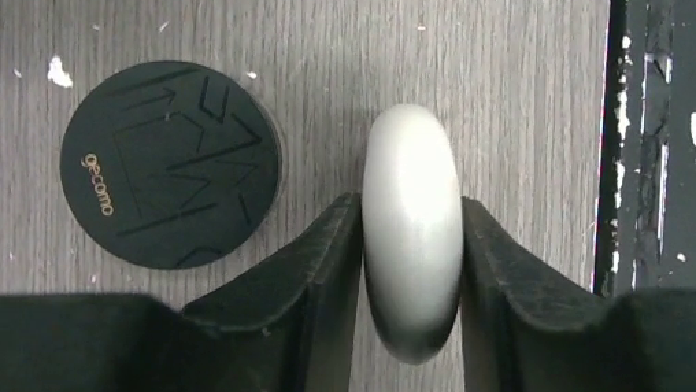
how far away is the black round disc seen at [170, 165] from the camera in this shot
15.6 cm
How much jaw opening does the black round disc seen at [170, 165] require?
6.2 cm
